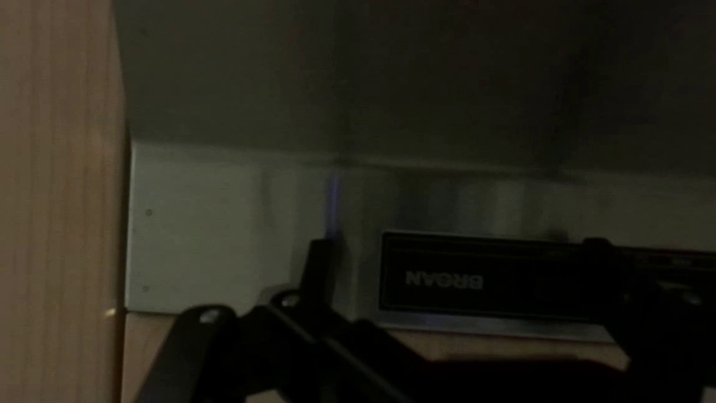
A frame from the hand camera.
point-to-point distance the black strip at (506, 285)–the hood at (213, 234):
0.11 m.
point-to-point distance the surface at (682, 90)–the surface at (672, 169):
0.05 m.
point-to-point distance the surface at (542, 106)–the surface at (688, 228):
0.08 m.
